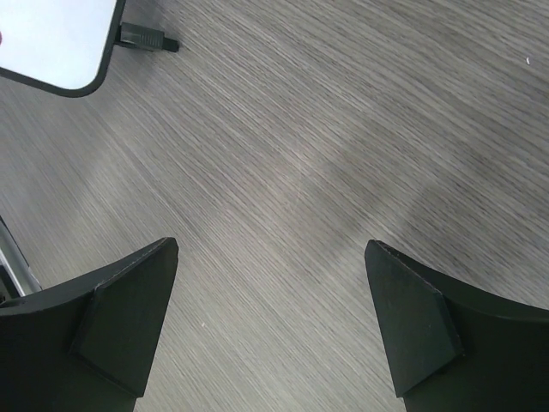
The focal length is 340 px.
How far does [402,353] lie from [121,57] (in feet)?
1.050

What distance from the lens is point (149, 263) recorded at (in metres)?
0.116

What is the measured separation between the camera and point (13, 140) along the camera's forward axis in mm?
414

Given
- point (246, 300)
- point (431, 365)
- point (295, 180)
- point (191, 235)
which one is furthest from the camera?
point (191, 235)

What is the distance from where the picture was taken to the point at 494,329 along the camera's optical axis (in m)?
0.061

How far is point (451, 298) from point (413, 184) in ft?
0.371

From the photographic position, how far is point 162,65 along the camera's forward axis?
0.901 ft

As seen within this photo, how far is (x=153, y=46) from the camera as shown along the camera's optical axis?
25.3 cm

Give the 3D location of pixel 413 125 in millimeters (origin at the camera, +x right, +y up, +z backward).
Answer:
(75, 43, -181)

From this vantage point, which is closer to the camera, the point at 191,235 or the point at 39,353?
the point at 39,353

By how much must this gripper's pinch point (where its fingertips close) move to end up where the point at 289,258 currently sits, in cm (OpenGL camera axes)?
(1.2, -1.8, -7.6)

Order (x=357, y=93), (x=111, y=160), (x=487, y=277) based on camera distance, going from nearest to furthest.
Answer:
(x=487, y=277), (x=357, y=93), (x=111, y=160)

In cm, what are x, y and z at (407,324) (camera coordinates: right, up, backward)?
(4.0, -3.6, -10.1)

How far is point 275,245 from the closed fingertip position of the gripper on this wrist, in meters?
0.081

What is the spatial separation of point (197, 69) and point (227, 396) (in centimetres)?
25.4

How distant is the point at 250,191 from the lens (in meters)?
0.238

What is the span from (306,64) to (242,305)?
172mm

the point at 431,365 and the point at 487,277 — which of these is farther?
the point at 487,277

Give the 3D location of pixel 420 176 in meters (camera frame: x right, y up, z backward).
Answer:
(0.078, 0.016, -0.181)

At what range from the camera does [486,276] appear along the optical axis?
0.551 ft

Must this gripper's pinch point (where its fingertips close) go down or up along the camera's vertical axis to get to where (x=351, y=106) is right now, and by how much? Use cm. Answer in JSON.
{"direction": "up", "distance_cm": 7.7}

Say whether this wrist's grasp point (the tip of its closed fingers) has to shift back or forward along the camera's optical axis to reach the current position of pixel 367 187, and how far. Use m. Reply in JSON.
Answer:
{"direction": "forward", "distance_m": 0.047}

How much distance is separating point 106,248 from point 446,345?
0.325 m

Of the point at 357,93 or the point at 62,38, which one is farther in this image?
the point at 62,38

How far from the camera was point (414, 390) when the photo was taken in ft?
0.315

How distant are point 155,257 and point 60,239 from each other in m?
0.320

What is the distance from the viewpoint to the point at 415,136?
0.181m
